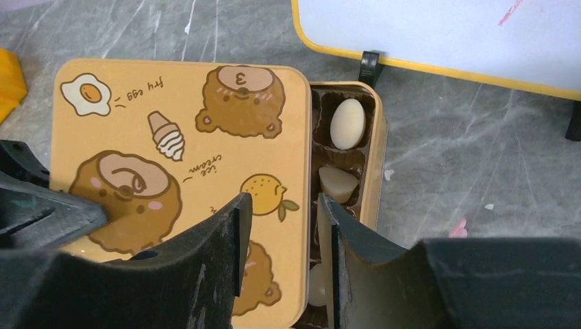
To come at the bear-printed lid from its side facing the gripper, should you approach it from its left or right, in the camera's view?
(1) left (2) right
(2)
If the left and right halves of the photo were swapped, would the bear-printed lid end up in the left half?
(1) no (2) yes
(1)
